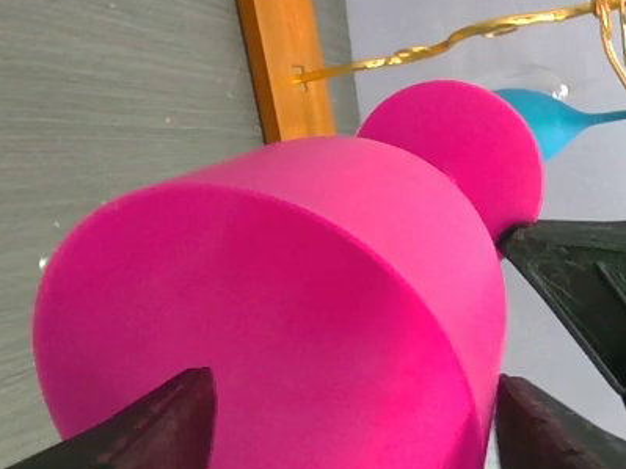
What is the distance between point <320, 130> and point <270, 336>, measured point to point, in millimetres? Leave out the unit. 629
Need depth of point <46, 179> from the camera. Answer in millimetres. Leave out the unit. 454
How far off is point <74, 162> from point <212, 361>, in millimetres? Leave out the unit. 374
How far is point <226, 132> located from point <336, 152>, in millimetres? Leave out the unit. 499
How far does point <336, 152> lie from the point of view of this shot, in millimetres? Leave out the unit. 146
How far into the scene is point <226, 132>, counting from the camera, in millimetres? Leave out the unit. 632
What's farther from the viewpoint: point <270, 336> or point <74, 162>? point <74, 162>
